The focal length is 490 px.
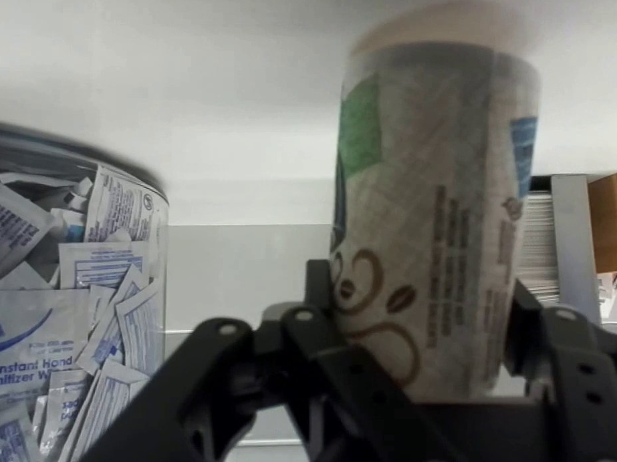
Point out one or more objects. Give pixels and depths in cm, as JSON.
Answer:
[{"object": "cup", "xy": [436, 192], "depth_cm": 11.9}]

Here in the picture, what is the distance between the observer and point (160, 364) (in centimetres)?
28.3

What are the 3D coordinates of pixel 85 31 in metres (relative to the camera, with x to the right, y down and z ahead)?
(-0.064, -0.057, 0.141)

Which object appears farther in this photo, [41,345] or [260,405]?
[41,345]

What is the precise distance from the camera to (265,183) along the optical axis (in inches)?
12.55

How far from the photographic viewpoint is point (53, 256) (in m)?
0.217

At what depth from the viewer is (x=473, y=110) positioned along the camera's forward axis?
4.65 inches

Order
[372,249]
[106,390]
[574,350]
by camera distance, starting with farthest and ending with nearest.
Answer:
1. [106,390]
2. [372,249]
3. [574,350]

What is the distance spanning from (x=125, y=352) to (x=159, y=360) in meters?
0.039

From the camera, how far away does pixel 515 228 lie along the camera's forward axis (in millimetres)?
126

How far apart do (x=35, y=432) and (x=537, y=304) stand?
200mm

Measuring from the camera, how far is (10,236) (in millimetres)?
209

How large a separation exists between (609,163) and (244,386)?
258 mm

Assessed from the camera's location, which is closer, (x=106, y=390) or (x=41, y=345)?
(x=41, y=345)

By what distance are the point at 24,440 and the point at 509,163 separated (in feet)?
0.691

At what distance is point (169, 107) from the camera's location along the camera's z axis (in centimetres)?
19.6

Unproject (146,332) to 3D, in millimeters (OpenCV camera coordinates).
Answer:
(-87, 55, 265)

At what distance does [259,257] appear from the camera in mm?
467
